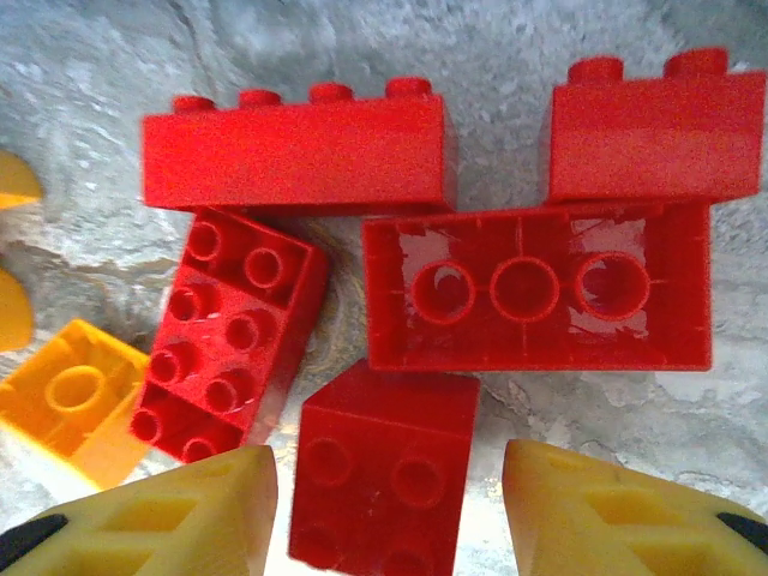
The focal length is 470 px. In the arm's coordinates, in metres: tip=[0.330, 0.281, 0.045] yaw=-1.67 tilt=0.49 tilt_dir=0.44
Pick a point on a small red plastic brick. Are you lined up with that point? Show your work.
Small red plastic brick: pixel (385, 438)
Spot straight below the gripper: (390, 465)
Offset right in the image: about 0.001 m
Offset up in the image: about 0.009 m
Image right, in the arm's axes = (cos(yaw), sin(yaw)) = (cos(-1.67), sin(-1.67)) = (-0.099, -0.995)
Image up, in the arm's axes = (-sin(yaw), cos(yaw)) = (0.995, -0.099)
Move = offset right * image right + offset up * image up = 0.001 * (-0.099, -0.995) + 0.009 * (0.995, -0.099) = (0.009, -0.002) m
New position = tip + move = (0.330, 0.281) + (0.009, -0.002) = (0.339, 0.279) m
Distance to move = sqrt(0.009^2 + (-0.002)^2) = 0.009 m
Lined up (within 0.02 m)? 0.009 < 0.02, so yes
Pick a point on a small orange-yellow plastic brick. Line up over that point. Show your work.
Small orange-yellow plastic brick: pixel (67, 401)
Spot straight below the gripper: (390, 465)
Offset right in the image: about -0.090 m
Offset up in the image: about 0.006 m
Image right, in the arm's axes = (cos(yaw), sin(yaw)) = (cos(-1.67), sin(-1.67)) = (-0.099, -0.995)
Image up, in the arm's axes = (-sin(yaw), cos(yaw)) = (0.995, -0.099)
Move = offset right * image right + offset up * image up = -0.090 * (-0.099, -0.995) + 0.006 * (0.995, -0.099) = (0.015, 0.089) m
New position = tip + move = (0.330, 0.281) + (0.015, 0.089) = (0.345, 0.370) m
Distance to move = sqrt(0.015^2 + 0.089^2) = 0.090 m
Lined up to begin with (within 0.02 m)? 0.090 >= 0.02, so no
